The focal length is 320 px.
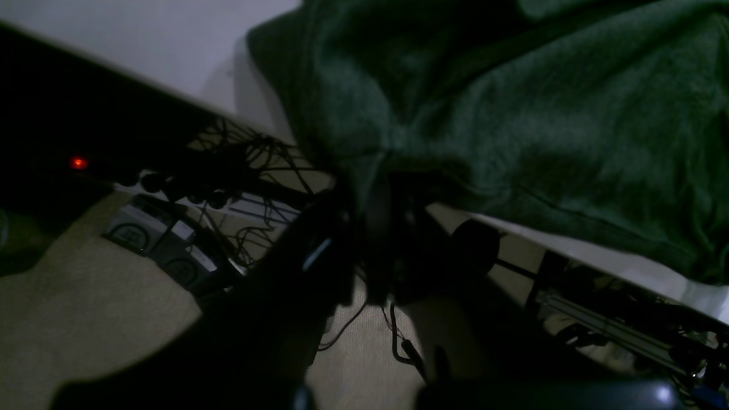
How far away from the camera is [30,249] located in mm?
659

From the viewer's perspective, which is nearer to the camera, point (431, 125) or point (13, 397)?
point (431, 125)

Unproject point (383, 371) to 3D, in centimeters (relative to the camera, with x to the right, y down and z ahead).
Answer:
(6.3, 55.3, 107.1)

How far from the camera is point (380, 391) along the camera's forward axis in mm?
1079

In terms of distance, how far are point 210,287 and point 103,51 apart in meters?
0.776

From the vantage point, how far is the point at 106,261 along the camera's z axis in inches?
28.01

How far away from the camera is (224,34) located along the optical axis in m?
0.085

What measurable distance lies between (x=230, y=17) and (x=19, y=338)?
0.966 metres

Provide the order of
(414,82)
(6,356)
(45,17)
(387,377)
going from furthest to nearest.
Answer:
(387,377), (6,356), (414,82), (45,17)

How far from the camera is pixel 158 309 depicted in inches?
30.27

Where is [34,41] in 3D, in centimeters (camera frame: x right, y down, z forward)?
(-7.7, -3.8, 7.5)

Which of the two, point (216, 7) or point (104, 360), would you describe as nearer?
point (216, 7)

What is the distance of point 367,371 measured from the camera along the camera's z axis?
1.048 metres

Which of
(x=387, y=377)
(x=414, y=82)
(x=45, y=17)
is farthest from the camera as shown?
(x=387, y=377)

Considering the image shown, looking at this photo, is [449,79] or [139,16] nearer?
[139,16]

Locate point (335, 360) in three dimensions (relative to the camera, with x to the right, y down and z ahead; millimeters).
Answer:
(-88, 481, 999)

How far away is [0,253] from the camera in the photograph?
0.639 m

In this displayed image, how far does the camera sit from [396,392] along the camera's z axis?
1.103m

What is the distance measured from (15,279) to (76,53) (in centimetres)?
88.9

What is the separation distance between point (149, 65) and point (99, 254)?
828mm

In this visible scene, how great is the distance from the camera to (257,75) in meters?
0.085

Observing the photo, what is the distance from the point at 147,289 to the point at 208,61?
2.778ft

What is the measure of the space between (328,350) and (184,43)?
1029 millimetres
